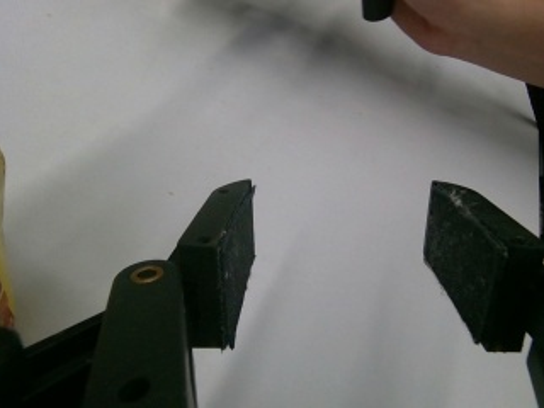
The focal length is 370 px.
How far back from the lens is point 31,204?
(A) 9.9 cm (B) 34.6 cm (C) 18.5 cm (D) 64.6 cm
(C) 18.5 cm
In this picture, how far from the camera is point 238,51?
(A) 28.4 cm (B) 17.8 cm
(A) 28.4 cm
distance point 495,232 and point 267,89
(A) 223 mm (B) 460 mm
(A) 223 mm
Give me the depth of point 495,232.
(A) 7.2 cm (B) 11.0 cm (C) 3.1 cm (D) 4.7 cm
(A) 7.2 cm
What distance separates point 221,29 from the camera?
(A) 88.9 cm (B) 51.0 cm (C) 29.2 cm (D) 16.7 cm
(C) 29.2 cm
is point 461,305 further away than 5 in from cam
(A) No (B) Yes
(A) No
